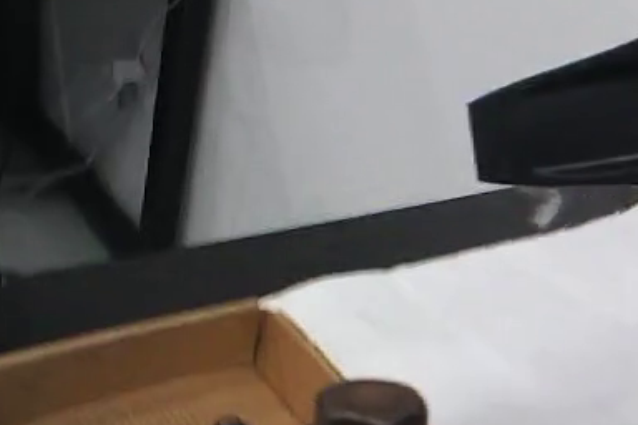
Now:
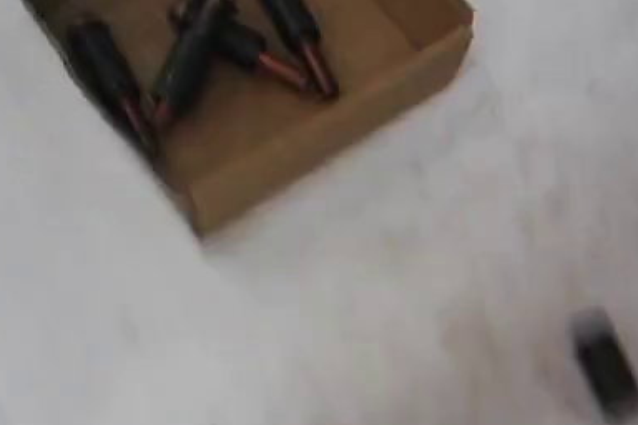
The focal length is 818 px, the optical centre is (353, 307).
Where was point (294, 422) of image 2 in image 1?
out of view
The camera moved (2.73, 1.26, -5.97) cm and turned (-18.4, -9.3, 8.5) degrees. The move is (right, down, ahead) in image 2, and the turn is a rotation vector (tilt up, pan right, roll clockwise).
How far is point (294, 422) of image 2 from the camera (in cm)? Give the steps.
Match in image 1: out of view, so can't triangulate
Depth by eye ≈ 38.5 cm
